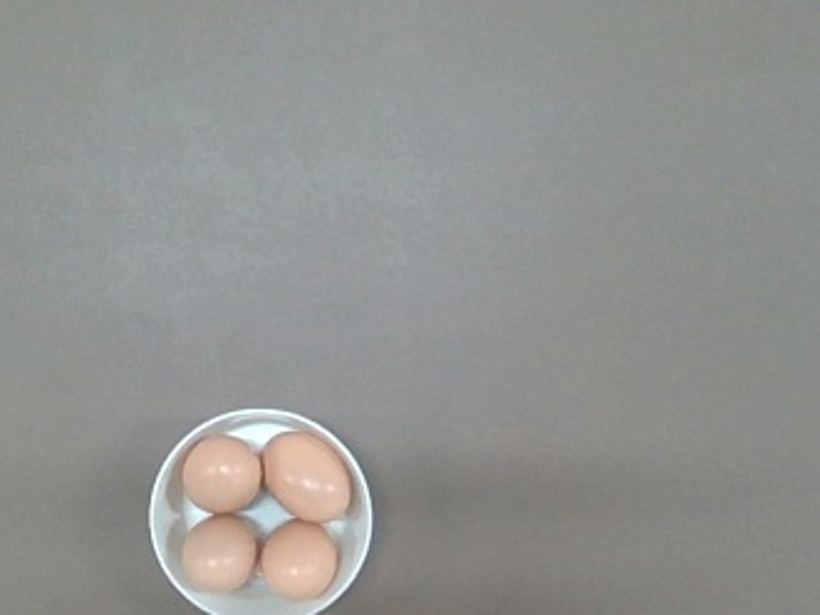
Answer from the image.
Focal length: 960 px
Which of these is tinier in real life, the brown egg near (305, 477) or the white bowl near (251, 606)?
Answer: brown egg
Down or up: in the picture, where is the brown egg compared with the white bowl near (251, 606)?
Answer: up
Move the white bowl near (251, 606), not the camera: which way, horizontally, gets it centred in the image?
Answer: right
